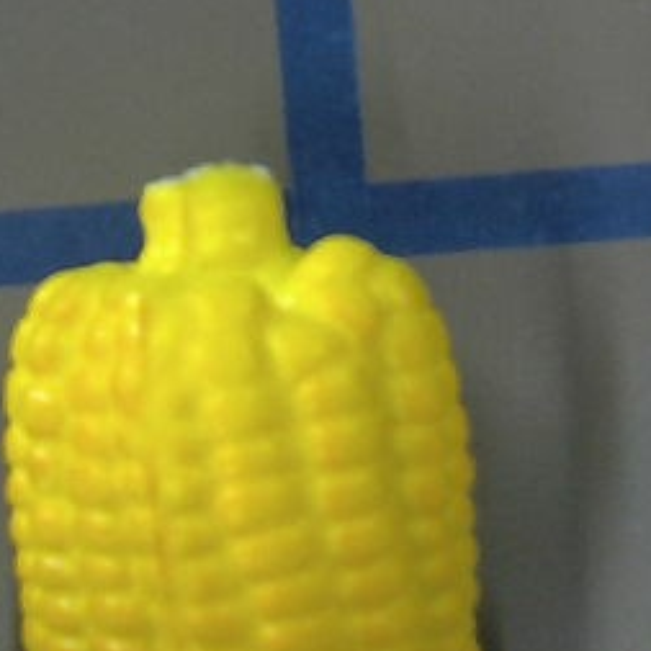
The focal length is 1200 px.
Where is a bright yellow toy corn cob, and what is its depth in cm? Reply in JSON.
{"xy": [243, 472], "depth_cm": 10.9}
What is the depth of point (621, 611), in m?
0.159
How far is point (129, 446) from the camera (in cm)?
11.2
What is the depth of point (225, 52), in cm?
15.5
